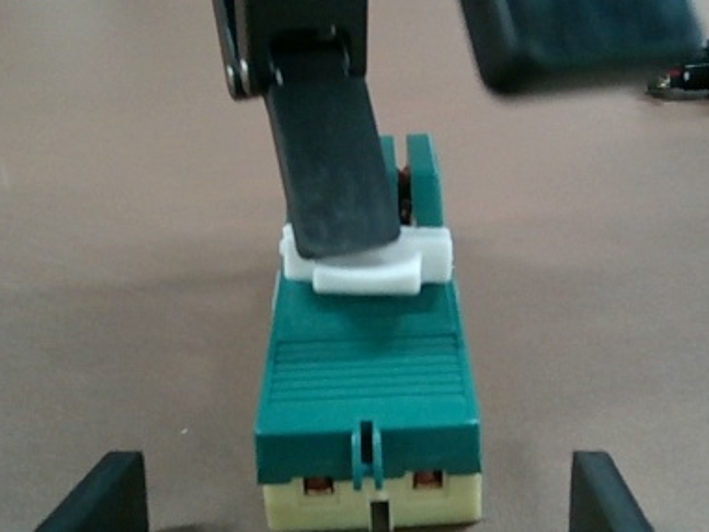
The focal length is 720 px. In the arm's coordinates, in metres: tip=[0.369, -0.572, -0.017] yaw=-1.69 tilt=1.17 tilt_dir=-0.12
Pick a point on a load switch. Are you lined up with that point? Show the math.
Load switch: at (371, 371)
Spot straight below the gripper: (358, 494)
Offset right in the image ≈ 0.004 m
Offset up in the image ≈ 0.003 m
Image right, in the arm's axes = (cos(yaw), sin(yaw)) = (cos(-1.69), sin(-1.69)) = (-0.119, -0.993)
Image up, in the arm's axes = (-sin(yaw), cos(yaw)) = (0.993, -0.119)
Move = offset right · image right + offset up · image up = 0.004 · (-0.119, -0.993) + 0.003 · (0.993, -0.119) = (0.003, -0.004) m
Goal = tip + move = (0.369, -0.572) + (0.003, -0.004) = (0.372, -0.576) m
Length of the move = √(0.003² + (-0.004)²) = 0.005 m
Lined up (within 0.02 m)? 0.005 < 0.02, so yes
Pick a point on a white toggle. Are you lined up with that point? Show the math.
White toggle: at (365, 263)
Spot straight below the gripper: (358, 494)
Offset right in the image ≈ 0.003 m
Offset up in the image ≈ 0.026 m
Image right, in the arm's axes = (cos(yaw), sin(yaw)) = (cos(-1.69), sin(-1.69)) = (-0.119, -0.993)
Image up, in the arm's axes = (-sin(yaw), cos(yaw)) = (0.993, -0.119)
Move = offset right · image right + offset up · image up = 0.003 · (-0.119, -0.993) + 0.026 · (0.993, -0.119) = (0.025, -0.006) m
Goal = tip + move = (0.369, -0.572) + (0.025, -0.006) = (0.394, -0.578) m
Length of the move = √(0.025² + (-0.006)²) = 0.026 m
Lined up (within 0.02 m)? 0.026 ≥ 0.02, so no
